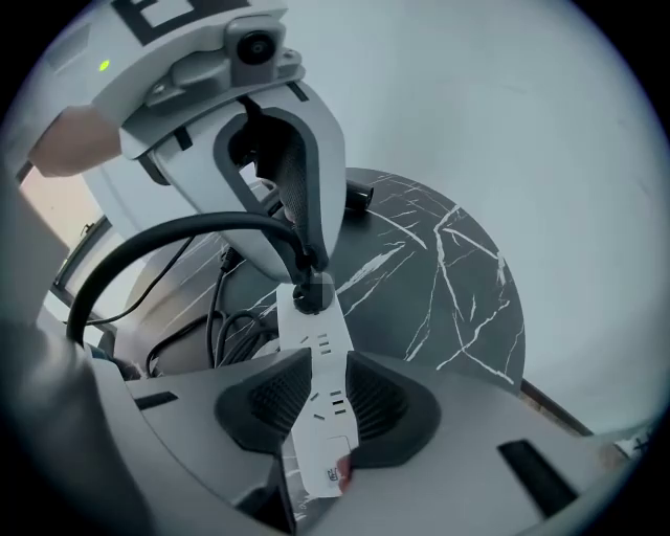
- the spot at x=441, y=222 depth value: 0.245 m
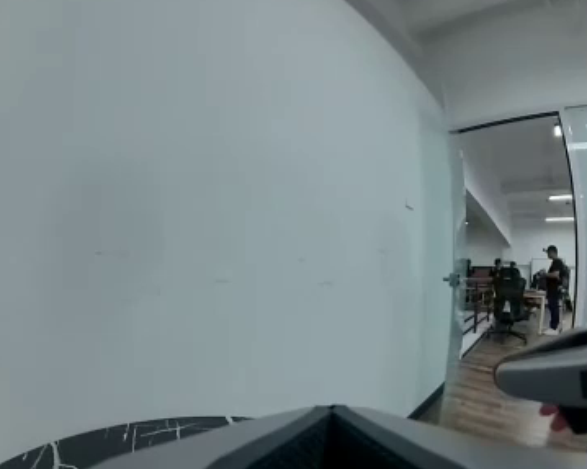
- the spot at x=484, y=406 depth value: 1.278 m
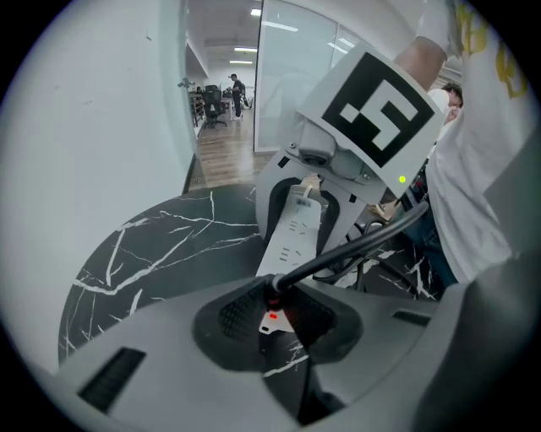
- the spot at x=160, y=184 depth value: 0.711 m
